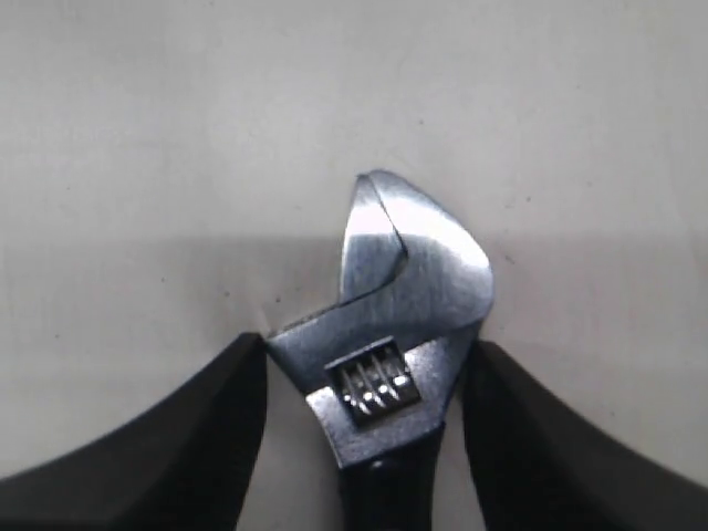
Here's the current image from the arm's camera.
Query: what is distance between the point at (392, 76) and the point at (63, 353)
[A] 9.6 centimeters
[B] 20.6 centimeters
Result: [A]
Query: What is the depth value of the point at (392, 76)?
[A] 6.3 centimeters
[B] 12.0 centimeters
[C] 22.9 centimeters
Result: [B]
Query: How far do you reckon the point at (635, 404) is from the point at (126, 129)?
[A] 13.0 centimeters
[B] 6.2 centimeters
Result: [A]
